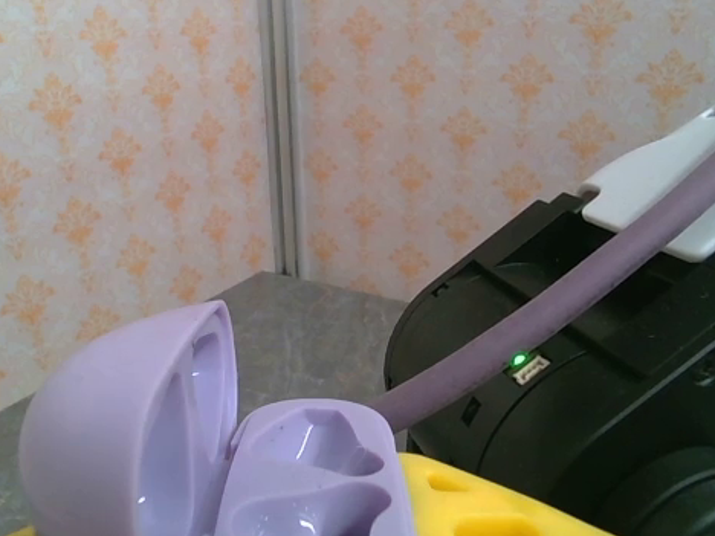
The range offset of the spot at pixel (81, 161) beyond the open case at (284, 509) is 54.2 cm.
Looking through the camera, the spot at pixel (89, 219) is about 62.7 cm away.
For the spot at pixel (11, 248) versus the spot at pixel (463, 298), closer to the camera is the spot at pixel (463, 298).
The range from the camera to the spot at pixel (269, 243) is 92.1 cm.
